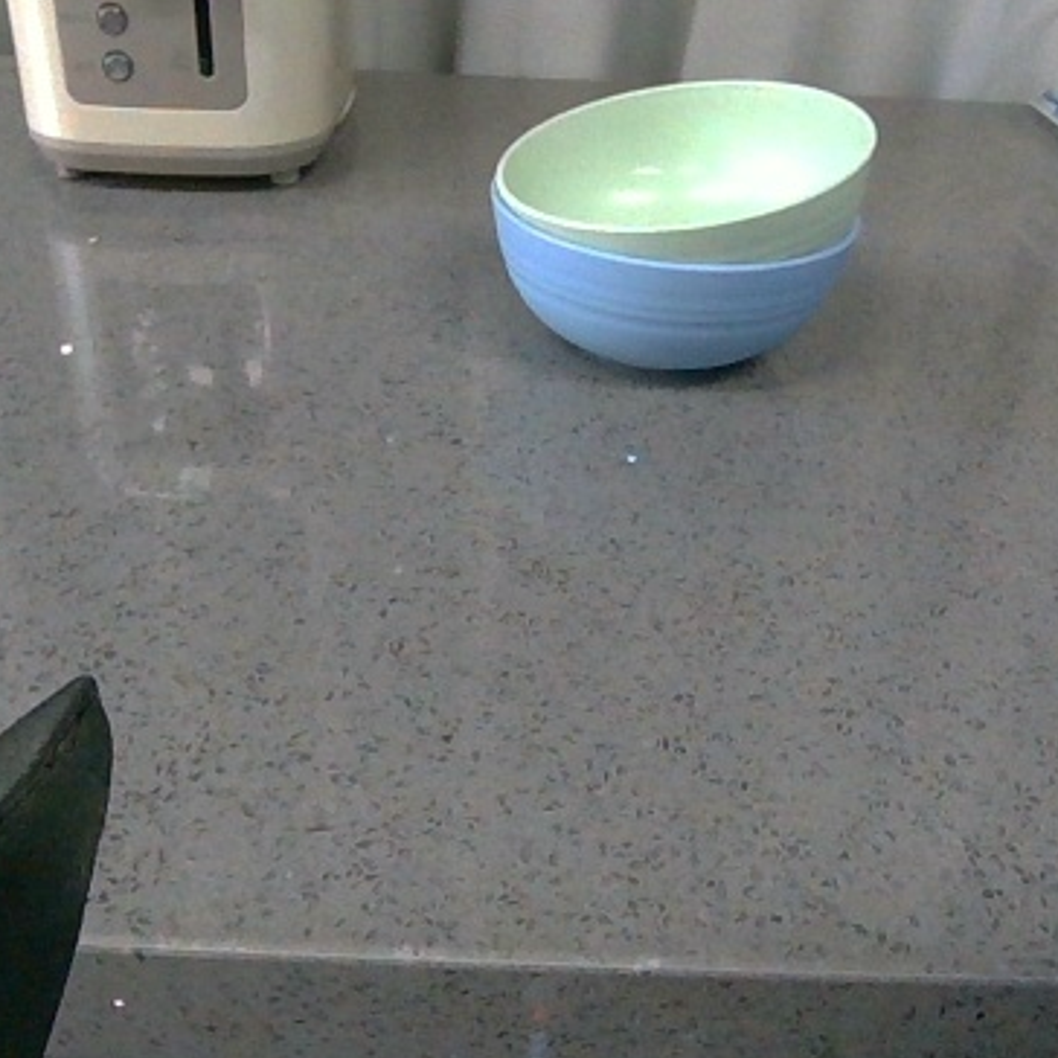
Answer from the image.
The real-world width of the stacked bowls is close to 5 inches.
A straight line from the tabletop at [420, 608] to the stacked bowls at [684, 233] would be 6 inches long.
